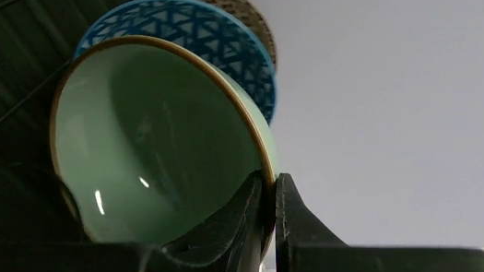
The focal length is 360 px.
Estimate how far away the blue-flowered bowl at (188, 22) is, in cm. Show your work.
Physical span: about 9.6 cm
Edge pixels: (101, 17), (274, 74)
Span in pixels = sqrt((274 - 101)^2 + (74 - 17)^2) = 182 px
Distance = focal length * physical span / span in pixels = 360 * 9.6 / 182 = 19.0 cm
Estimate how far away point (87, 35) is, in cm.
18.8
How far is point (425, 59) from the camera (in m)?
0.382
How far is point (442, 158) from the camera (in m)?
0.468
